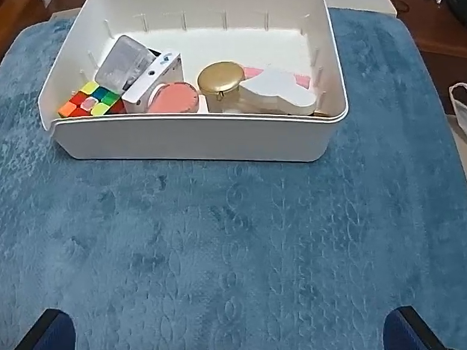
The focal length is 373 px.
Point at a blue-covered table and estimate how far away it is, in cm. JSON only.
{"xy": [201, 261], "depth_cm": 34.5}
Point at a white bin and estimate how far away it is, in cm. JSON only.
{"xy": [190, 143], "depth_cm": 36.4}
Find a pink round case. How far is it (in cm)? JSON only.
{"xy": [172, 99], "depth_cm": 37.7}
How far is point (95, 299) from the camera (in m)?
0.33
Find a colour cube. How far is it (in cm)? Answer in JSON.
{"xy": [93, 100], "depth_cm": 37.2}
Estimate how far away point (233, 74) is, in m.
0.39
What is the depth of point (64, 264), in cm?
34.7
